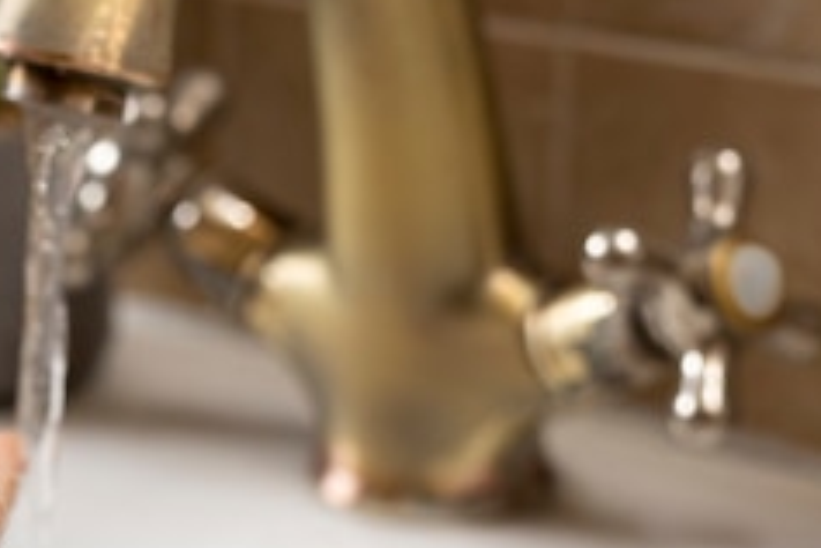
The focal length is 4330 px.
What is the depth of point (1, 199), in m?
1.149
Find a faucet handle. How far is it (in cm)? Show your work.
Pixel: (704, 296)
Endpoints: (694, 157), (725, 424)
Size in pixels = sqrt((725 - 694)**2 + (424 - 157)**2) = 269 px
True size ~ 6.5 cm
Distance = focal length * true size / size in pixels = 4330 * 6.5 / 269 = 104.6 cm
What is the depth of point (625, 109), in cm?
112.9
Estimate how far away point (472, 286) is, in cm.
108.6
